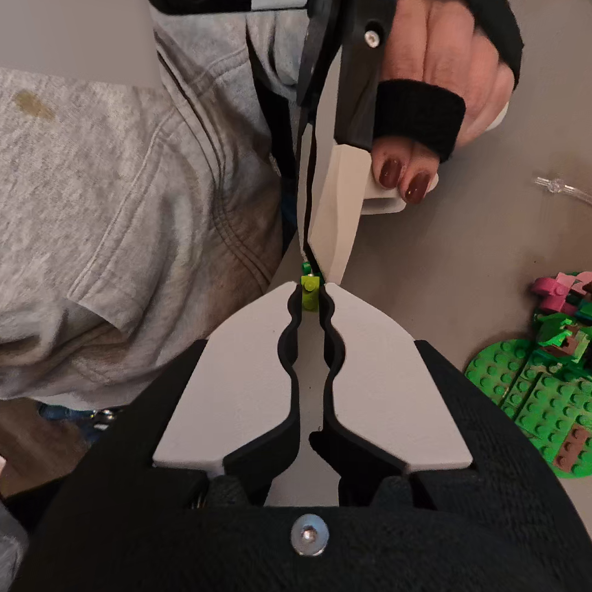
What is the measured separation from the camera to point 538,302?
0.608 ft

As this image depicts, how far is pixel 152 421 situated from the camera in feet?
0.239

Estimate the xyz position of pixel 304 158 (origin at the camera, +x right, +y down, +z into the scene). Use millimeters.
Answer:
(5, -73, 177)

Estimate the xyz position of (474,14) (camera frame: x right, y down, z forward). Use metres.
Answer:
(0.080, -0.124, 0.145)

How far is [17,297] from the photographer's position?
17.2 centimetres

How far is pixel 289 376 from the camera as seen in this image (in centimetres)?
8.3

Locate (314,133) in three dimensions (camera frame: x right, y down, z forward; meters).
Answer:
(0.010, -0.079, 0.164)

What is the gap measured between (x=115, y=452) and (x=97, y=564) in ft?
0.072

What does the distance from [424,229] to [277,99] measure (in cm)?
20.4

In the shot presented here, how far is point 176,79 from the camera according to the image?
0.204m

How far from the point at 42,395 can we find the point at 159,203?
8.24 inches

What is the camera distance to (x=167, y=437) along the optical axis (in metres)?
0.069

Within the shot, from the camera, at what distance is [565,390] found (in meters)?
0.161

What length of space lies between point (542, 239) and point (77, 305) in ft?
0.909

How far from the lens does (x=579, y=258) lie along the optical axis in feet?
0.604

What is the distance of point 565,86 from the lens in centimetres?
21.0

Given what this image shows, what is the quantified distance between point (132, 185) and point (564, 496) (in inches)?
8.67

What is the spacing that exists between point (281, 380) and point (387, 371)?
0.090 ft
